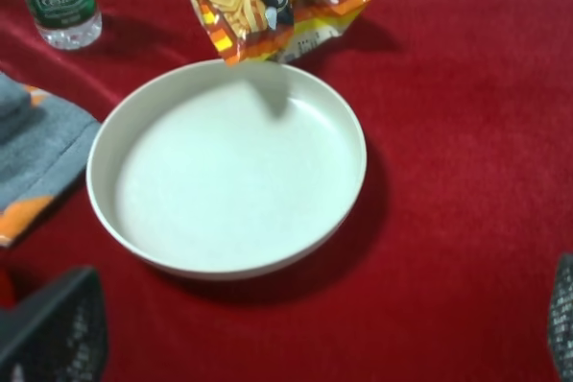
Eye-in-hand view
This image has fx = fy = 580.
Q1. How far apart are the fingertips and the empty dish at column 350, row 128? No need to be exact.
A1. Around 35 cm, I'd say.

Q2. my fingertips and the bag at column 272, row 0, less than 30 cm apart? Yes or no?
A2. No

